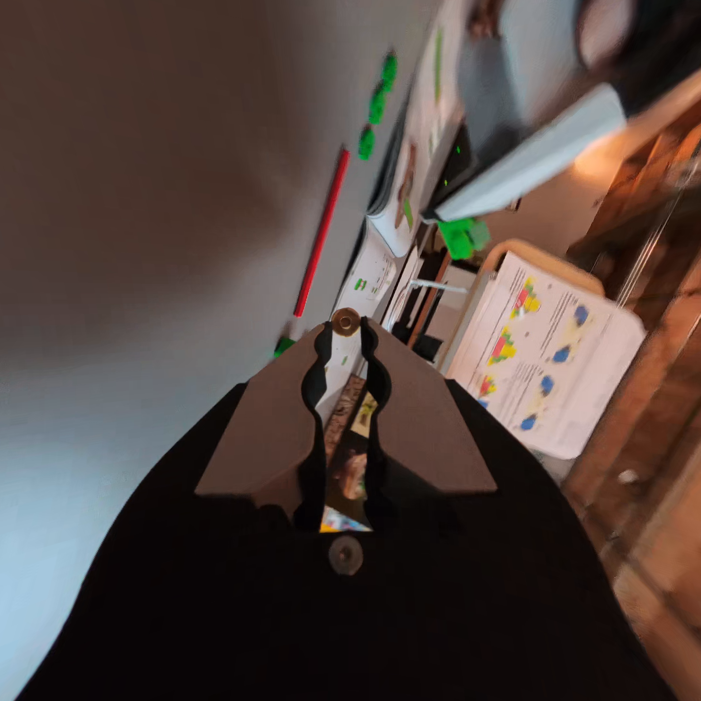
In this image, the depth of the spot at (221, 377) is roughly 5 inches.
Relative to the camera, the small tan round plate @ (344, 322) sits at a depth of 6 inches.
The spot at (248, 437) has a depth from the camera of 3 inches.
